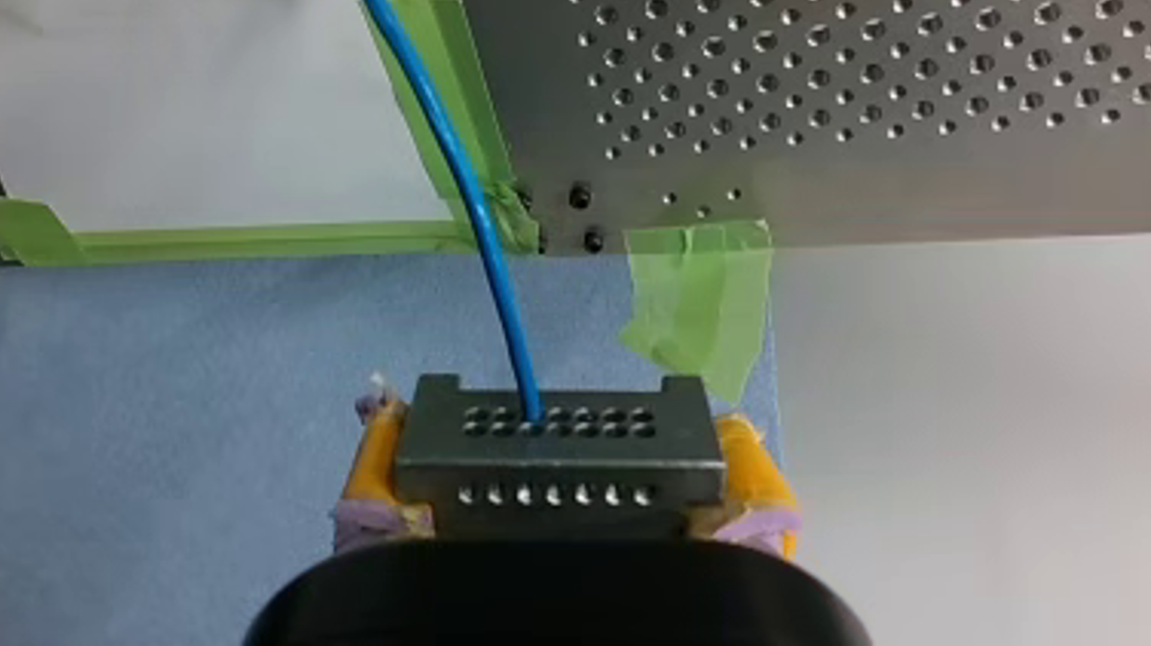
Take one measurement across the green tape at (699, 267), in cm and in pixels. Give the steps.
Real size ~ 6.9 cm
Edges: (633, 306), (765, 314)
Size in pixels = sqrt((765 - 633)**2 + (314 - 306)**2) = 132 px
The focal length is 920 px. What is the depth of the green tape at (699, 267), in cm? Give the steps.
Depth = focal length * real size / size in pixels = 920 * 6.9 / 132 = 48.1 cm
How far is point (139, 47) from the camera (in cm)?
42.8
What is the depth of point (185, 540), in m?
0.706
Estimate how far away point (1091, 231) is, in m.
0.412
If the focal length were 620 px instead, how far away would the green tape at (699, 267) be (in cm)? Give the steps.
Depth = focal length * real size / size in pixels = 620 * 6.9 / 132 = 32.4 cm
